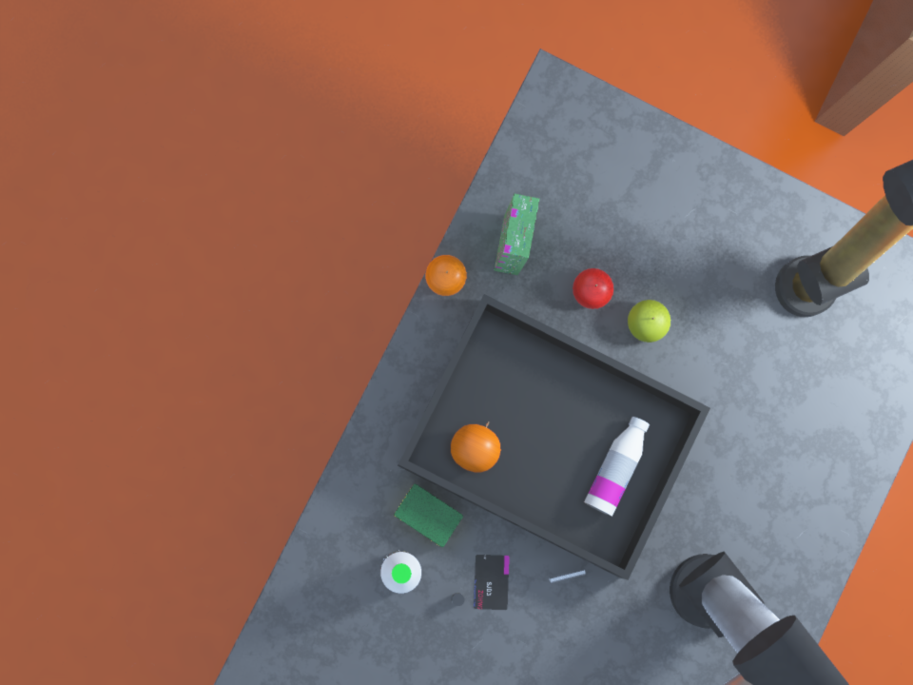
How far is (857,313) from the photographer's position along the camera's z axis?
2569 millimetres

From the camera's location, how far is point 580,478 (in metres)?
2.51

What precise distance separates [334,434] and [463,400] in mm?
720

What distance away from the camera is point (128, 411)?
3.16 m

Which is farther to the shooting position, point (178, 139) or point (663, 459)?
point (178, 139)

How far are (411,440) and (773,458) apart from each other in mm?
595

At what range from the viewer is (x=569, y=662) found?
2483mm

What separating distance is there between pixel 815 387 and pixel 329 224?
1.13 metres

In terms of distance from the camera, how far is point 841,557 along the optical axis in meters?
2.52

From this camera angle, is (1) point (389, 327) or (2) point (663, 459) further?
(1) point (389, 327)

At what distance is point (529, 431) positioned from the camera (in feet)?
8.26

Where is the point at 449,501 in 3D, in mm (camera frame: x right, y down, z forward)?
(-11, 255, 2500)

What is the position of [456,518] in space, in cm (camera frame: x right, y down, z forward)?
(-0.1, 27.9, 246.9)

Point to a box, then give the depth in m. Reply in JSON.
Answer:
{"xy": [516, 234], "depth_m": 2.370}

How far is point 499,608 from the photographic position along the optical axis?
2486 mm

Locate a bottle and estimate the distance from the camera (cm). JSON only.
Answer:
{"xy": [400, 572], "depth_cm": 235.0}

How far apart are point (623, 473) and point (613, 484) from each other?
2.4 centimetres

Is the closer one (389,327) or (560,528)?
(560,528)

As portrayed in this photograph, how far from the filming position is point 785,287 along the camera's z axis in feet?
8.30
